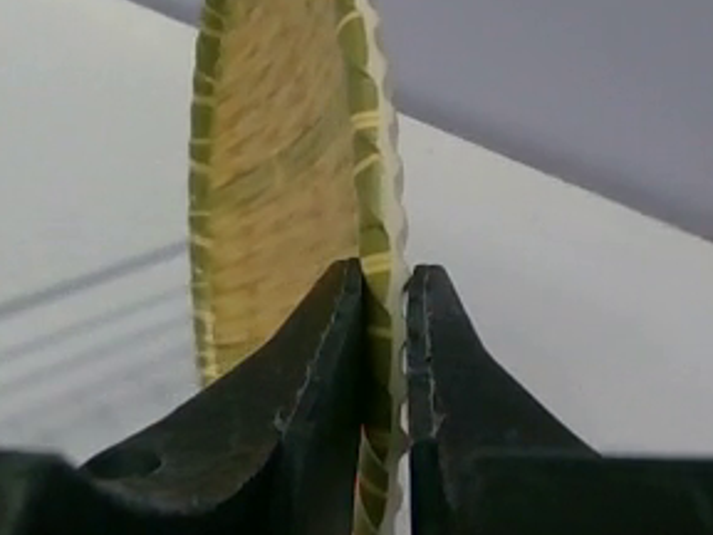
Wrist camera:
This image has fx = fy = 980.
Find how much deeper point column 664, row 347 is than the yellow plate at column 276, row 130 in this image.
Answer: Roughly 40.9 centimetres.
Which one's further back, point column 263, row 40 or point column 372, row 73?
Answer: Point column 263, row 40.
closer one? point column 268, row 13 / point column 555, row 395
Answer: Point column 268, row 13.
How long would a straight line from the yellow plate at column 276, row 130 to point column 129, row 481 be?
Answer: Roughly 14.6 centimetres.
Which of point column 276, row 35 and point column 129, row 481 is the camera farther from?
Answer: Point column 276, row 35.
